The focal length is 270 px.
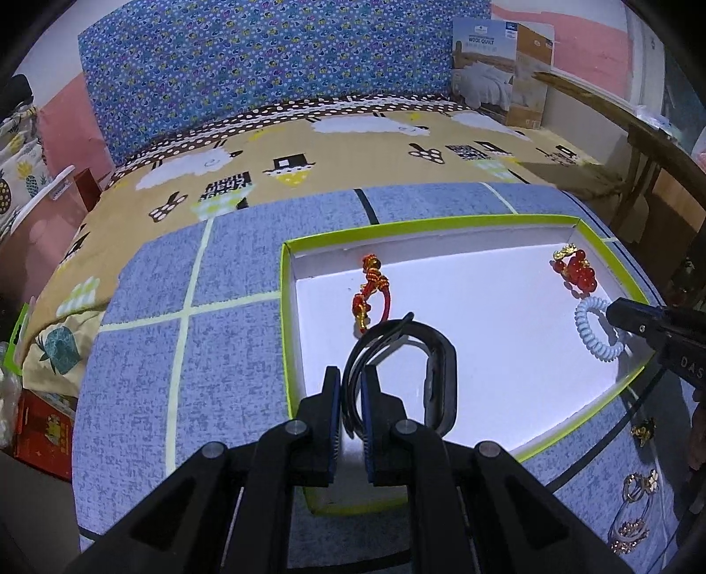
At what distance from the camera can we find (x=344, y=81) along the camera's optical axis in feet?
2.948

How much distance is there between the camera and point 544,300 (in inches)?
6.56

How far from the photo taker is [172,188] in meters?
0.487

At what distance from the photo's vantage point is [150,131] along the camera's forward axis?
75.3cm

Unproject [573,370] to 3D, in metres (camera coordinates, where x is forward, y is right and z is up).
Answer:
(0.130, 0.148, -0.044)

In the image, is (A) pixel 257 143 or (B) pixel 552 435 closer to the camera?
(B) pixel 552 435

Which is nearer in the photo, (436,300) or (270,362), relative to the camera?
(270,362)

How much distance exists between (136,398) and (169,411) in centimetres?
3.2

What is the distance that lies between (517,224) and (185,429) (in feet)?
0.909

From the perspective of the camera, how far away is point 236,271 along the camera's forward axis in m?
0.198

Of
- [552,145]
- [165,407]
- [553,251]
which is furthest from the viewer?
[552,145]

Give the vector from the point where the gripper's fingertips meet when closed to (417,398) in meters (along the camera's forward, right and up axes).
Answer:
(0.001, 0.035, -0.014)

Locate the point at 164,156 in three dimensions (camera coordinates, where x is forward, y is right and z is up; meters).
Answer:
(0.682, -0.644, 0.516)

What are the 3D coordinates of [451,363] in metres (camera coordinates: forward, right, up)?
(0.121, 0.049, -0.028)

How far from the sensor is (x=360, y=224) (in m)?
0.225

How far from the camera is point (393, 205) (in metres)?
0.242

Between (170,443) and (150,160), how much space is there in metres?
1.023

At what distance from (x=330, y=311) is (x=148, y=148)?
1270 mm

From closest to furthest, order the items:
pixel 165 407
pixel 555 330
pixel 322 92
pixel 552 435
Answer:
pixel 552 435
pixel 165 407
pixel 555 330
pixel 322 92

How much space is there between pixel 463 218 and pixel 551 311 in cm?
9.6

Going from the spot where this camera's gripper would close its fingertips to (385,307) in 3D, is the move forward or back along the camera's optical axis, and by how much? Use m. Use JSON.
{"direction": "forward", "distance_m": 0.036}

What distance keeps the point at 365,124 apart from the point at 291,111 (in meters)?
0.368

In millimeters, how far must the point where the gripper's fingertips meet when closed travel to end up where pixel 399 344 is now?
38

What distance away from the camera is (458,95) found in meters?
0.967

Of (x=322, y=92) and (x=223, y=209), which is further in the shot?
(x=322, y=92)

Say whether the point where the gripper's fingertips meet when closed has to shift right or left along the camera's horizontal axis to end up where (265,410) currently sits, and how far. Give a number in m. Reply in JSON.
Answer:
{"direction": "left", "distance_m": 0.044}

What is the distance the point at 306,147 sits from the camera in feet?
1.845
